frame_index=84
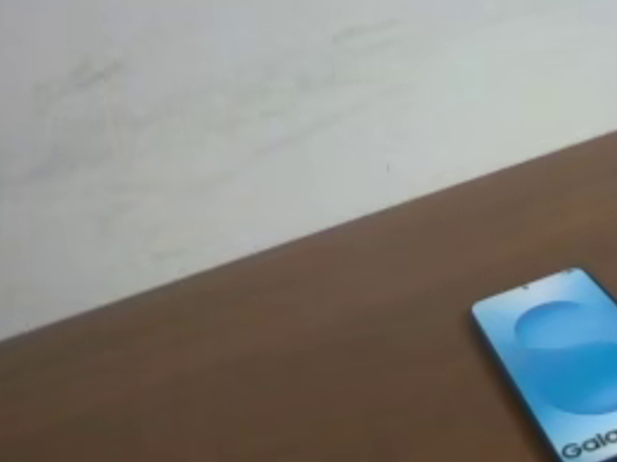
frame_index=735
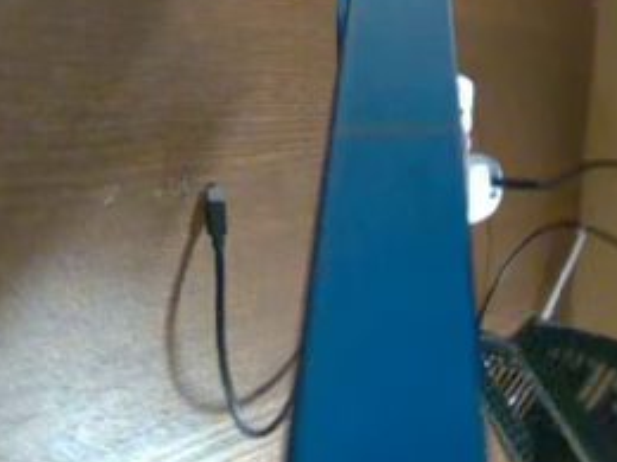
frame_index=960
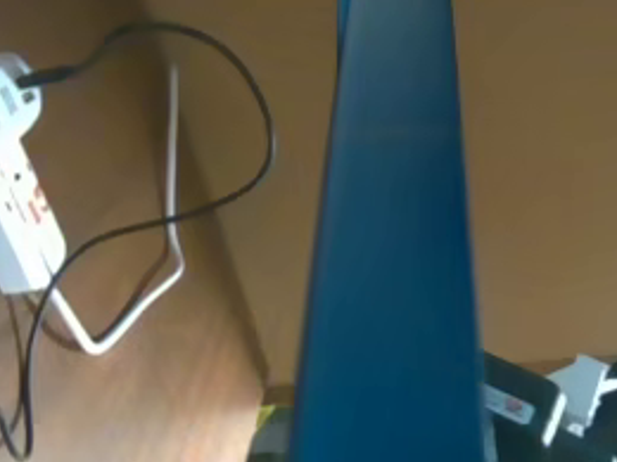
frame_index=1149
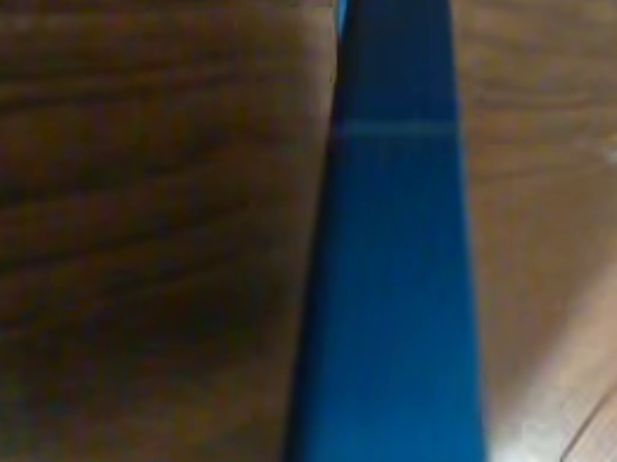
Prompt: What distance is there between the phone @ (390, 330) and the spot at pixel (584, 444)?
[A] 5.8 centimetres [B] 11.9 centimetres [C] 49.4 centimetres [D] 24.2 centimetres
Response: [D] 24.2 centimetres

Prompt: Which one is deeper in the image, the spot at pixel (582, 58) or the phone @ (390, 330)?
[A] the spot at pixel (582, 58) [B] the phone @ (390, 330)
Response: [A] the spot at pixel (582, 58)

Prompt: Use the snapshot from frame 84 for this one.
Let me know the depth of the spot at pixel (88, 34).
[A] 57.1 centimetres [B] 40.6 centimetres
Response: [A] 57.1 centimetres

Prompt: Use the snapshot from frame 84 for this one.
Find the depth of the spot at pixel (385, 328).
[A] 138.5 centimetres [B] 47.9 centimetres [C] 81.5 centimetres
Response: [B] 47.9 centimetres

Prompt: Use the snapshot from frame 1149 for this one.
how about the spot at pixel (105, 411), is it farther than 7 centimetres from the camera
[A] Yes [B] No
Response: [A] Yes

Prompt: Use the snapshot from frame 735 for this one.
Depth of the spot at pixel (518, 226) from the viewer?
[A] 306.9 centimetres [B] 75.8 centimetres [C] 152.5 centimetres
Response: [B] 75.8 centimetres

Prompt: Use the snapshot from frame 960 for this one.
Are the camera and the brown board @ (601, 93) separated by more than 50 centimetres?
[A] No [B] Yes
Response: [B] Yes

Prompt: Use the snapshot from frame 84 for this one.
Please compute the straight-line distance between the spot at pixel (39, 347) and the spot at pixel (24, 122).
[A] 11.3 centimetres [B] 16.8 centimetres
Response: [B] 16.8 centimetres

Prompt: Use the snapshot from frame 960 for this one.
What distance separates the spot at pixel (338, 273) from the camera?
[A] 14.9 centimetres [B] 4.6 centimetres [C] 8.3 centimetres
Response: [C] 8.3 centimetres

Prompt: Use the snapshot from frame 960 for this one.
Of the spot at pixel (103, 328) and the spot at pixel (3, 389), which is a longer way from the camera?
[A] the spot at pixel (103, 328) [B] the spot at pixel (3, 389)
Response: [A] the spot at pixel (103, 328)

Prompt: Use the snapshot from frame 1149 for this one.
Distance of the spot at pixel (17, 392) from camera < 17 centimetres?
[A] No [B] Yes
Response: [B] Yes

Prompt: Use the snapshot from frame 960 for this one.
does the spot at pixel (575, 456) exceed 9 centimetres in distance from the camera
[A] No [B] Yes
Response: [B] Yes

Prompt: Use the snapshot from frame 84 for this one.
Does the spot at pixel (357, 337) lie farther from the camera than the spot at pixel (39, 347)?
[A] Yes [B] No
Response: [B] No

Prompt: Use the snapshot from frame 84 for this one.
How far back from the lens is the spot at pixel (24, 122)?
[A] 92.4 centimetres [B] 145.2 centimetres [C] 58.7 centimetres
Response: [C] 58.7 centimetres

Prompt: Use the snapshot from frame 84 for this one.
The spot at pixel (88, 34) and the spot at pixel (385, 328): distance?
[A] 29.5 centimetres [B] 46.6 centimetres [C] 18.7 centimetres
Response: [A] 29.5 centimetres

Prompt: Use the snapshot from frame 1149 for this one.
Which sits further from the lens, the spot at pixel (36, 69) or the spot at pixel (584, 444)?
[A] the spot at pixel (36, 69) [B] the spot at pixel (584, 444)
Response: [B] the spot at pixel (584, 444)

